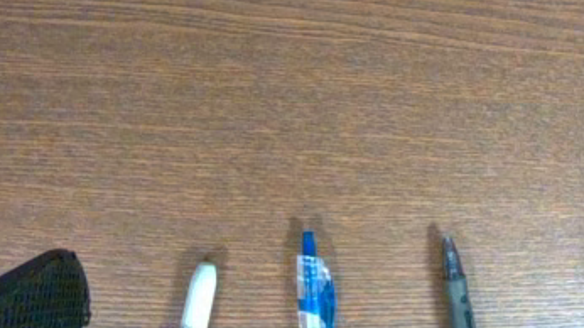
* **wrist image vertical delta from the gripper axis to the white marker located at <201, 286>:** Down 11 centimeters
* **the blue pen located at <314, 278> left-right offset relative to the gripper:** Left 2 centimeters
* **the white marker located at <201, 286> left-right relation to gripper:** Left
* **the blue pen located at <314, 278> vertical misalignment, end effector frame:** Down 11 centimeters
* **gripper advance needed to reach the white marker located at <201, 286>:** 10 centimeters
